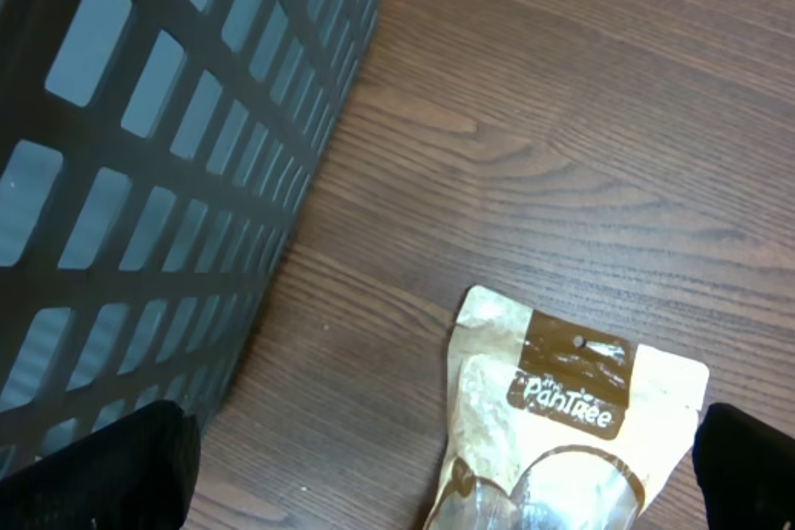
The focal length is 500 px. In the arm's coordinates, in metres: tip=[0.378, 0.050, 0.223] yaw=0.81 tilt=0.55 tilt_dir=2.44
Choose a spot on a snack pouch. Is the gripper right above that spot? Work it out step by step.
Snack pouch: pixel (575, 402)
Going straight down, the gripper lands at: (440, 342)
Error right in the picture ≈ 0.082 m
Error up in the picture ≈ -0.034 m
Picture right, in the arm's axes = (cos(yaw), sin(yaw)) = (cos(0.81), sin(0.81)) = (0.689, 0.724)
Picture up, in the arm's axes = (-sin(yaw), cos(yaw)) = (-0.724, 0.689)
Move = error right · picture right + error up · picture up = 0.082 · (0.689, 0.724) + (-0.034) · (-0.724, 0.689) = (0.081, 0.036) m
New position = tip + move = (0.378, 0.050) + (0.081, 0.036) = (0.459, 0.086) m
Length of the move = √(0.081² + 0.036²) = 0.089 m
Lined up (within 0.02 m)? 0.089 ≥ 0.02, so no
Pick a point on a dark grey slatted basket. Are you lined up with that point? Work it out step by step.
Dark grey slatted basket: pixel (143, 92)
Going straight down, the gripper lands at: (440, 342)
Error right in the picture ≈ -0.072 m
Error up in the picture ≈ 0.077 m
Picture right, in the arm's axes = (cos(yaw), sin(yaw)) = (cos(0.81), sin(0.81)) = (0.689, 0.724)
Picture up, in the arm's axes = (-sin(yaw), cos(yaw)) = (-0.724, 0.689)
Move = error right · picture right + error up · picture up = -0.072 · (0.689, 0.724) + 0.077 · (-0.724, 0.689) = (-0.105, 0.001) m
New position = tip + move = (0.378, 0.050) + (-0.105, 0.001) = (0.273, 0.051) m
Length of the move = √((-0.105)² + 0.001²) = 0.105 m
Lined up (within 0.02 m)? 0.105 ≥ 0.02, so no
